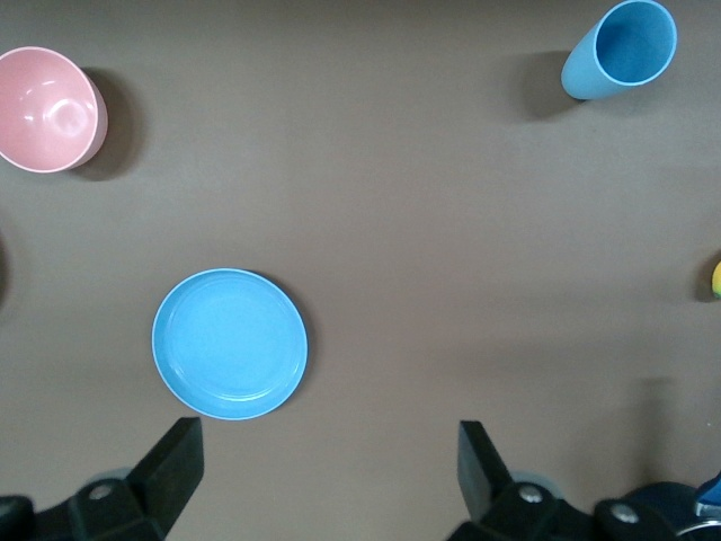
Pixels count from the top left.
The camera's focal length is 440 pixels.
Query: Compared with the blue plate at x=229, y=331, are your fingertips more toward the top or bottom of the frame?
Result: bottom
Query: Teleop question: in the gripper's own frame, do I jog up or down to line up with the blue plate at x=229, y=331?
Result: down
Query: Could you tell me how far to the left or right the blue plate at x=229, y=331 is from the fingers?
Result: left: 0.159 metres
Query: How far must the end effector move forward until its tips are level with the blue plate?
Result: 0.397 metres
